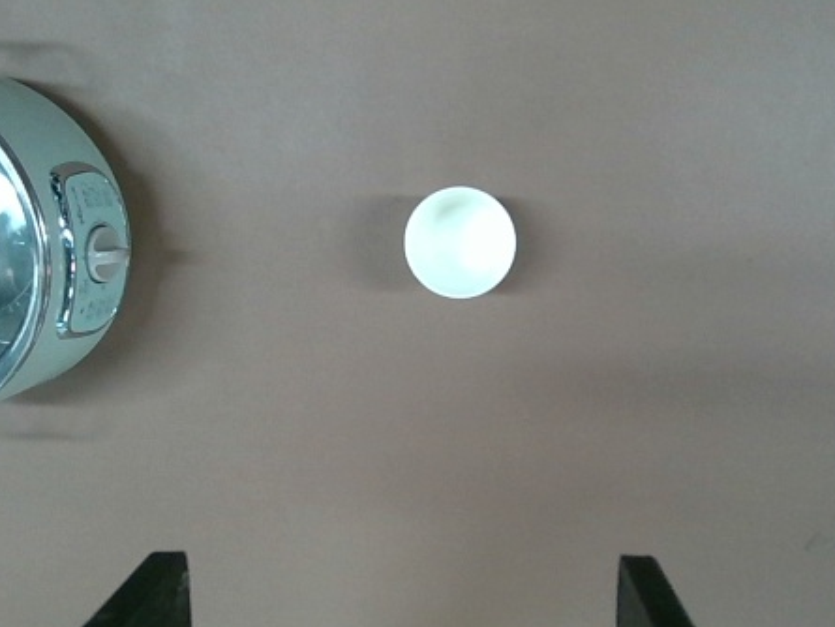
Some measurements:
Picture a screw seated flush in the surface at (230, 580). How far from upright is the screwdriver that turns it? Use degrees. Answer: 0
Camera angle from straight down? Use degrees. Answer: 11
